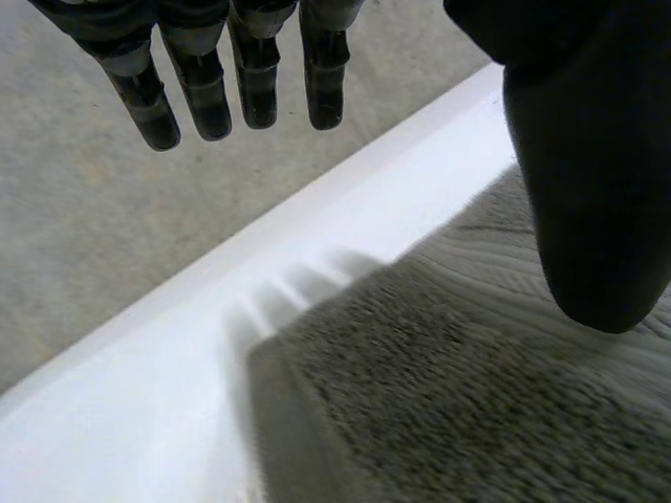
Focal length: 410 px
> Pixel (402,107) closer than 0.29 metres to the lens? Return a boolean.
False
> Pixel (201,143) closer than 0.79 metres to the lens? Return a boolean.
True
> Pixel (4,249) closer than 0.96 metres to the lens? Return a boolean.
True
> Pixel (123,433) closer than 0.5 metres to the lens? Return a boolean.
True
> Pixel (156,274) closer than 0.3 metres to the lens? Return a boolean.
False
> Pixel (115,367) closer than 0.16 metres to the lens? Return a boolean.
False
